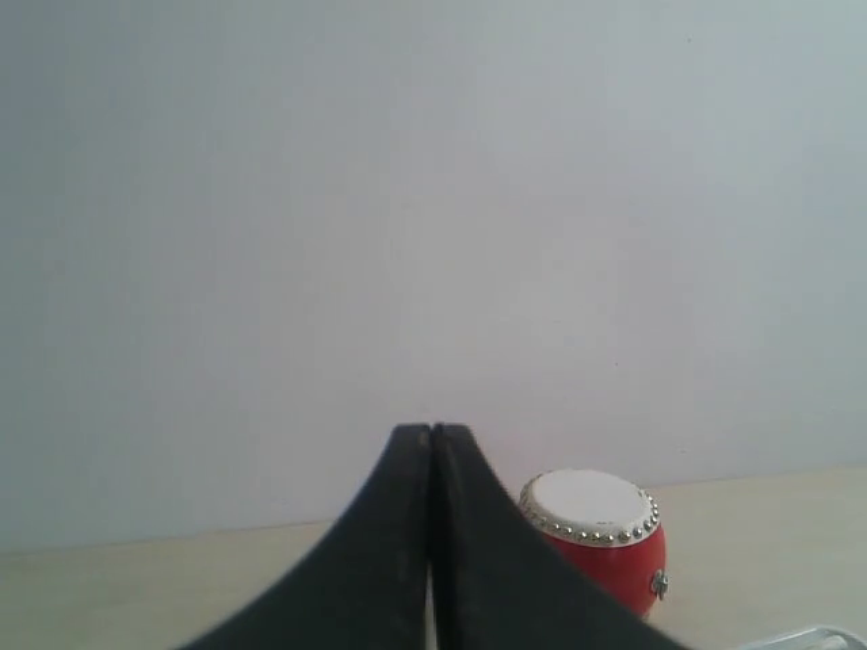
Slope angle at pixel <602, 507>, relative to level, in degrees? Approximately 0 deg.
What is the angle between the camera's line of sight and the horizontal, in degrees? Approximately 16 deg.
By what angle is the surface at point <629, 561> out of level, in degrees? Approximately 80 deg.
